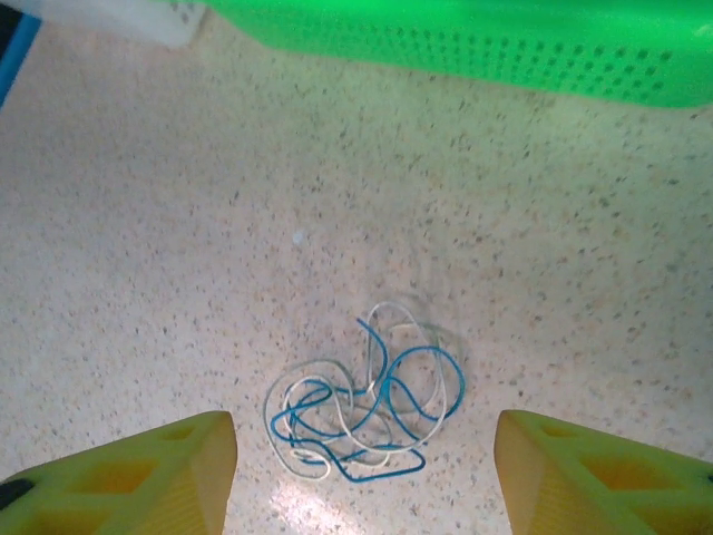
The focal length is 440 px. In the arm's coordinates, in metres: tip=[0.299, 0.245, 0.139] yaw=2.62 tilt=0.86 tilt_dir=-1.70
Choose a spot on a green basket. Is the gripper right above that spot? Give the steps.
Green basket: at (670, 38)
Where the gripper would land: (473, 422)
Error right in the image ≈ 0.081 m
Error up in the image ≈ 0.101 m
Image right, in the arm's axes = (cos(yaw), sin(yaw)) = (cos(2.62), sin(2.62)) = (-0.867, 0.498)
Image up, in the arm's axes = (-sin(yaw), cos(yaw)) = (-0.498, -0.867)
Move = error right · image right + error up · image up = 0.081 · (-0.867, 0.498) + 0.101 · (-0.498, -0.867) = (-0.121, -0.047) m
New position = tip + move = (0.299, 0.245) + (-0.121, -0.047) = (0.178, 0.198) m
Length of the move = √((-0.121)² + (-0.047)²) = 0.130 m
Lined up (within 0.02 m)? 0.130 ≥ 0.02, so no
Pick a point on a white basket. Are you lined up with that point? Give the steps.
White basket: at (164, 22)
Where the gripper would land: (473, 422)
Error right in the image ≈ -0.198 m
Error up in the image ≈ 0.289 m
Image right, in the arm's axes = (cos(yaw), sin(yaw)) = (cos(2.62), sin(2.62)) = (-0.867, 0.498)
Image up, in the arm's axes = (-sin(yaw), cos(yaw)) = (-0.498, -0.867)
Move = error right · image right + error up · image up = -0.198 · (-0.867, 0.498) + 0.289 · (-0.498, -0.867) = (0.028, -0.349) m
New position = tip + move = (0.299, 0.245) + (0.028, -0.349) = (0.327, -0.104) m
Length of the move = √(0.028² + (-0.349)²) = 0.350 m
Lined up (within 0.02 m)? 0.350 ≥ 0.02, so no
